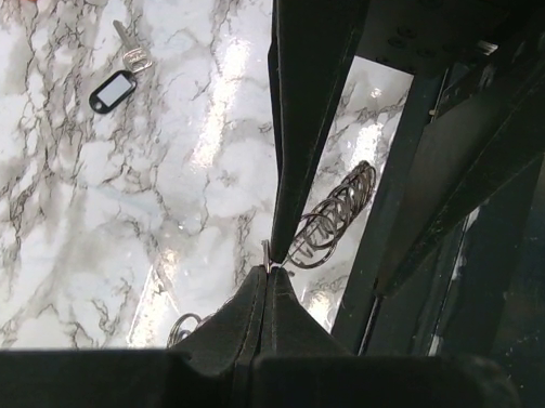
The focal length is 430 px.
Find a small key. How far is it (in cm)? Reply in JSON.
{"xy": [137, 61], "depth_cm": 39.6}
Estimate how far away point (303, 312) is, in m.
0.101
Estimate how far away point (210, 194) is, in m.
0.398
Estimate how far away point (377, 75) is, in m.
0.427
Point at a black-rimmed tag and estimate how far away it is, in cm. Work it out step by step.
Pixel: (119, 84)
Edges: (93, 108), (133, 74)
Size in the image = √((133 − 93)² + (108 − 74)²) = 52 px
Actual size ≈ 4.8 cm
Depth = focal length × actual size / size in the image = 430 × 4.8 / 52 = 39.7 cm
